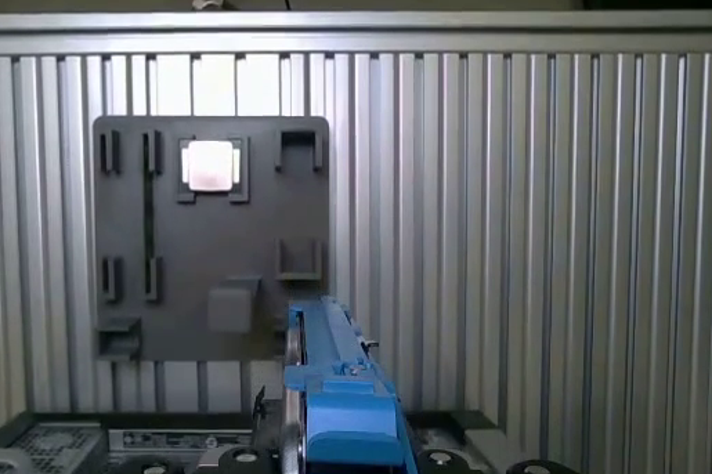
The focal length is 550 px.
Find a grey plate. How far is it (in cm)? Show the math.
Position in the image: (209, 242)
Edges: (211, 118), (211, 359)
Span in the image = 359 - 118 = 241 px
Real span: about 21.5 cm
Distance = focal length * real span / span in the image = 550 * 21.5 / 241 = 49.1 cm
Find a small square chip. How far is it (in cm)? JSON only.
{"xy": [210, 166], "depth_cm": 47.3}
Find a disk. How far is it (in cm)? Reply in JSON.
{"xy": [343, 429], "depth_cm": 11.3}
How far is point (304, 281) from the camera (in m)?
0.490
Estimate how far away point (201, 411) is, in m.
0.502
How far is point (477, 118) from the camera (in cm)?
49.9
